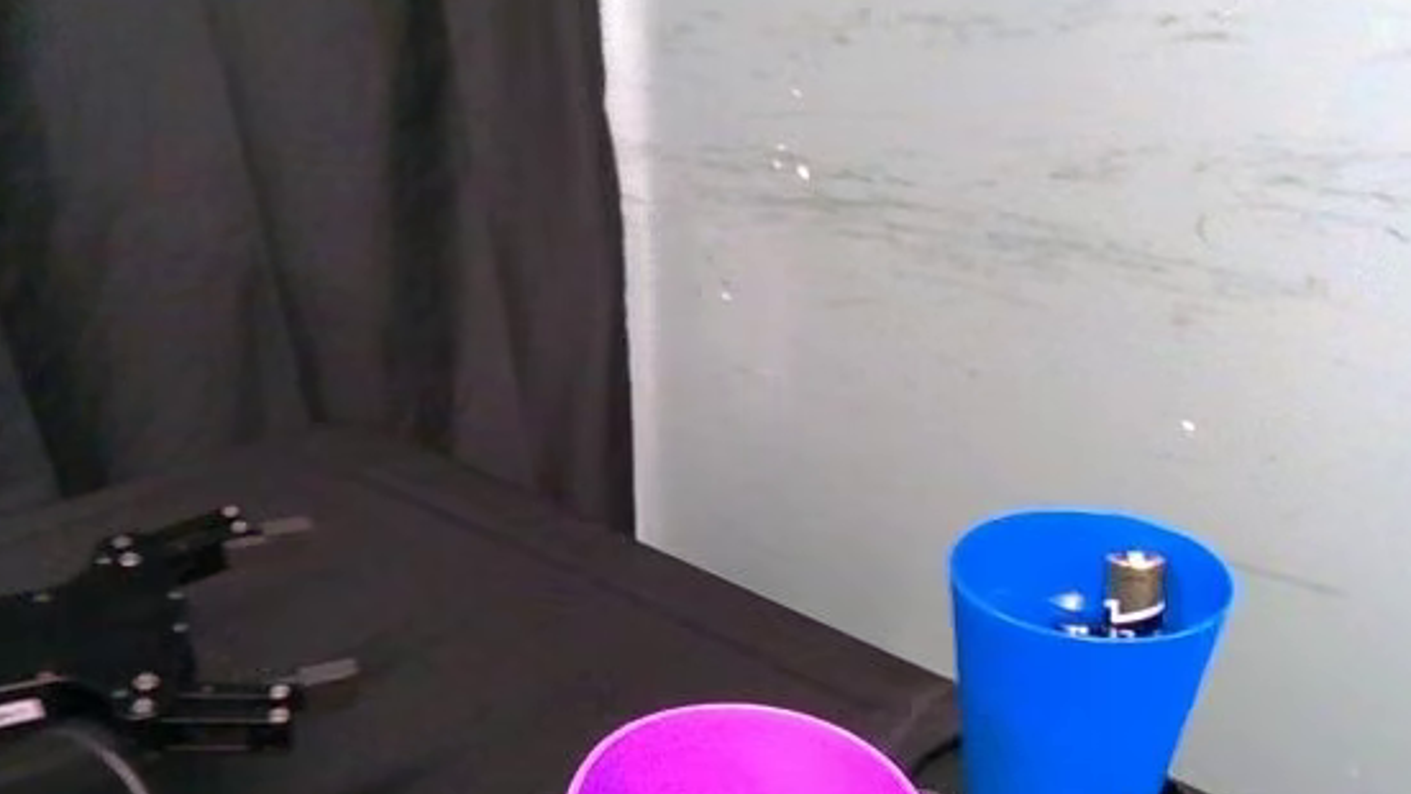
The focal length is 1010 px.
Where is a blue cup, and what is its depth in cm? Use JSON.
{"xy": [1071, 721], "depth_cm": 22.3}
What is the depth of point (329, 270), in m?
0.824
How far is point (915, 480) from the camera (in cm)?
84.3
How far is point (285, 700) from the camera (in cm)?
35.0
